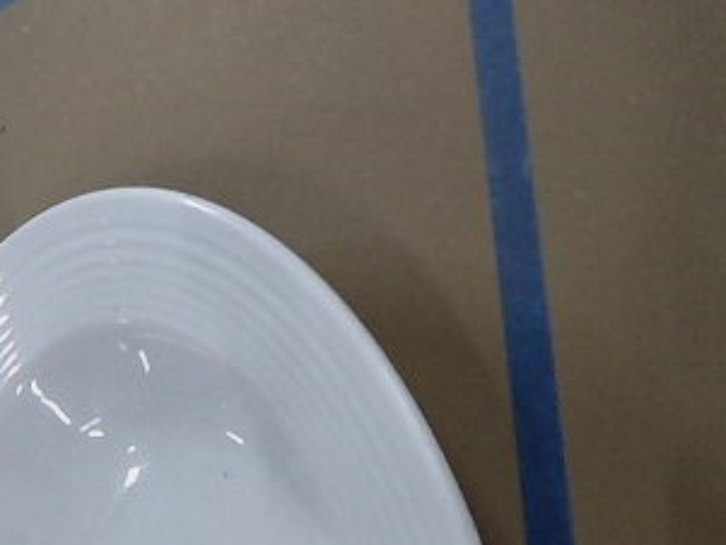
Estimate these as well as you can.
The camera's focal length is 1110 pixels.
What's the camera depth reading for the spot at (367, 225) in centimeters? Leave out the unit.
23.9
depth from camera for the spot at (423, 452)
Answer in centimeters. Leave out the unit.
18.0
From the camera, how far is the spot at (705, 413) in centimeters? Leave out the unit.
18.8
